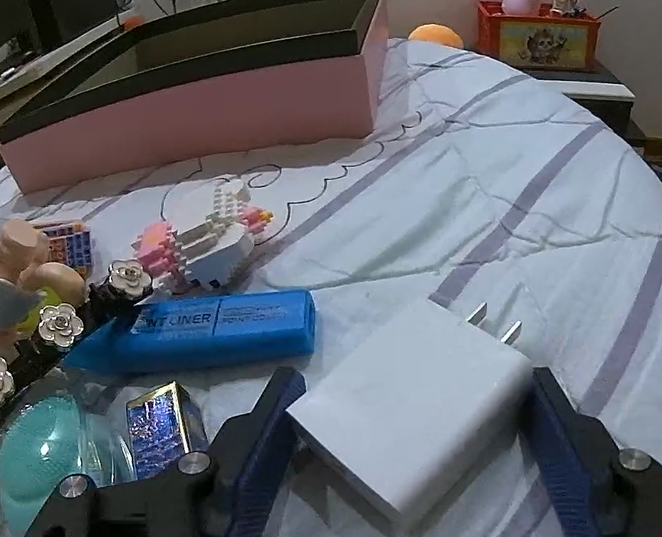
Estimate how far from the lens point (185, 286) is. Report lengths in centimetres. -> Around 16.0 cm
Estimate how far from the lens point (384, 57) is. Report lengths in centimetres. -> Around 30.1 cm
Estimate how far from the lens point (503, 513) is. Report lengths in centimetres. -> Around 8.5 cm
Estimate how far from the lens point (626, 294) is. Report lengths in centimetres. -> Around 11.9 cm
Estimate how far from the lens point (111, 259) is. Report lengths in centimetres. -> Around 18.9 cm
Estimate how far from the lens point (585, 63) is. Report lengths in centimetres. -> Around 95.7 cm
